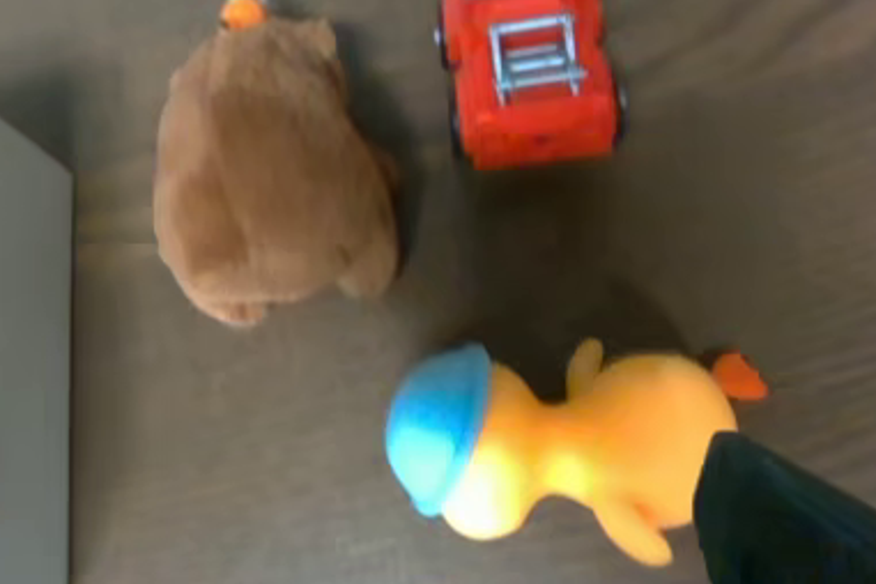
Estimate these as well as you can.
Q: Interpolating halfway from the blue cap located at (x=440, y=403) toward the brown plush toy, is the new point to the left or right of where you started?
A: left
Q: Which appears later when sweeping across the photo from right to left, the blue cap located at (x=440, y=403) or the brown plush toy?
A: the brown plush toy
